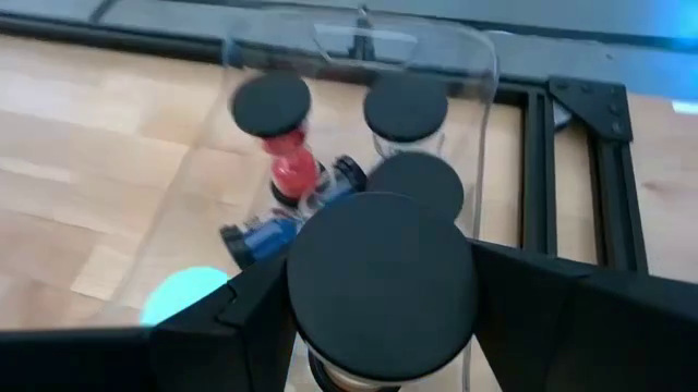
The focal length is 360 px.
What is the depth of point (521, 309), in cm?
7.0
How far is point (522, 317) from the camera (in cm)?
7.0
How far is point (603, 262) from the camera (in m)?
0.245
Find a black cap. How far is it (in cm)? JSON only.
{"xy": [316, 316], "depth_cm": 7.9}
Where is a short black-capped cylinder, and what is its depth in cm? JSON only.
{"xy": [381, 285], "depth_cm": 8.2}
